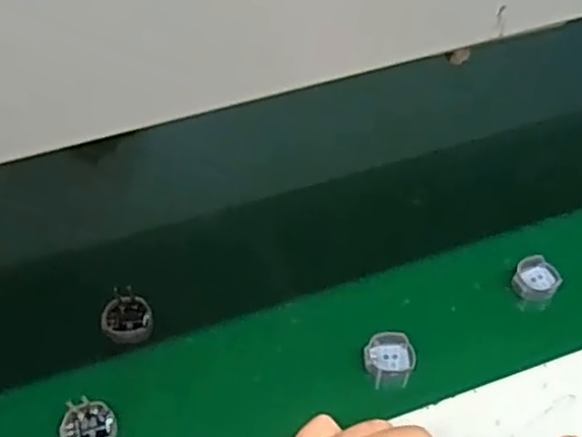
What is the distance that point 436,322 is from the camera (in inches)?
17.24

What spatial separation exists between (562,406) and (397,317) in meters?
0.104

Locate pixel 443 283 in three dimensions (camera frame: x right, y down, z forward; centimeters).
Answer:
(9.7, 4.1, 45.1)

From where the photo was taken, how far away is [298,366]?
418 mm

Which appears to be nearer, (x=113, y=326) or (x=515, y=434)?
(x=515, y=434)

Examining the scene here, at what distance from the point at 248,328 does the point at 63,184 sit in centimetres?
39.1

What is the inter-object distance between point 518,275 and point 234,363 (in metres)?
0.186

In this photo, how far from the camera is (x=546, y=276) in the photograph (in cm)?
45.0

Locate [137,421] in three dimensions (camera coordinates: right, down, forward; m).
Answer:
(-0.087, 0.115, 0.403)

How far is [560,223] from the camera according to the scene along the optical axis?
1.596 ft

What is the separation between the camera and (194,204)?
2.712 ft

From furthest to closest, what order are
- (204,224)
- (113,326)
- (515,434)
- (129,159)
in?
1. (204,224)
2. (129,159)
3. (113,326)
4. (515,434)

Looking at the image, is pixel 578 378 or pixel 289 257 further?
pixel 289 257

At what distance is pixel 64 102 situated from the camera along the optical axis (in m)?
0.173

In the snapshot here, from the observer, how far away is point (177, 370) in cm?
41.6

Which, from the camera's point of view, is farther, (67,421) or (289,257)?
(289,257)

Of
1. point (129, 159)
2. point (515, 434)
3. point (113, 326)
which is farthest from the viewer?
point (129, 159)

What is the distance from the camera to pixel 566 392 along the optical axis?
0.398m

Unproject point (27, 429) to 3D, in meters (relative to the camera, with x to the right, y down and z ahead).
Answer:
(-0.150, 0.120, 0.408)

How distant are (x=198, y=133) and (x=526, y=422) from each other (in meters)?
0.516

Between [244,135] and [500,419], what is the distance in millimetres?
507

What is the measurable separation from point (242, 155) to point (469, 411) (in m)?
0.496

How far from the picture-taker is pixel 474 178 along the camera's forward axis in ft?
3.140
